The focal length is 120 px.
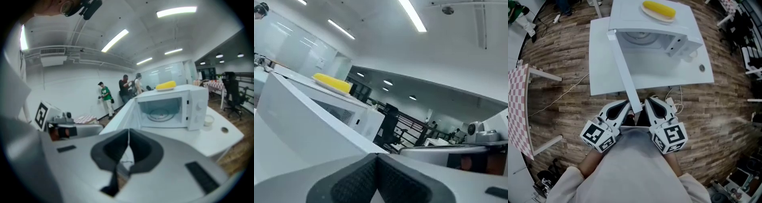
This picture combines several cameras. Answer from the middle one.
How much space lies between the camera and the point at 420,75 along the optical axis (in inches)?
137.09

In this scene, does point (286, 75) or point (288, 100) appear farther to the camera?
point (286, 75)

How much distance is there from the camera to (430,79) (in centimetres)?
328.5

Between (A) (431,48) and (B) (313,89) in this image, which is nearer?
(B) (313,89)

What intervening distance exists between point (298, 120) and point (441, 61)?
3.693 metres

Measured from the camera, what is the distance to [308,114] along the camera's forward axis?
15.1 cm

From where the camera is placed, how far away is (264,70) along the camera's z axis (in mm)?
1204

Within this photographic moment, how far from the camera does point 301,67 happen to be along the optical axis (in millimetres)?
4370

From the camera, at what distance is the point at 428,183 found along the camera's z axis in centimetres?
6.2

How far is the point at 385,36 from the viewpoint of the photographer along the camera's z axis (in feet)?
15.001

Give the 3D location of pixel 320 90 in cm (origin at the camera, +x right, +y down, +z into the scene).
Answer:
(-18.4, -3.2, 34.8)

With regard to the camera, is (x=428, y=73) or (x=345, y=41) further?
(x=345, y=41)

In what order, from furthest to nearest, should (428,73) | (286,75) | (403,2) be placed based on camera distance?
(428,73) → (403,2) → (286,75)

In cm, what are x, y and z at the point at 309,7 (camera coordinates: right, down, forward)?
(-288.5, -381.9, 375.2)

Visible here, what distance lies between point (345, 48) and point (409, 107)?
404.1cm

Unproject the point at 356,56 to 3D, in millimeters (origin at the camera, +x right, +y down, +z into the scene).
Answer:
(-1170, -2141, 5500)

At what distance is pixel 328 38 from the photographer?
475.3 cm

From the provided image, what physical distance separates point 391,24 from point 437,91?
3.063m

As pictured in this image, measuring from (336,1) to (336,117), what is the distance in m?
5.018

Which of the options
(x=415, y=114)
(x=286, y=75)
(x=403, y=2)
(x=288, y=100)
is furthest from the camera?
(x=415, y=114)

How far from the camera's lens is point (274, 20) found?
121.58 inches

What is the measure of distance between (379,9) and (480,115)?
522.7 cm

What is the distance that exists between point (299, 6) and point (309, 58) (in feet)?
7.271
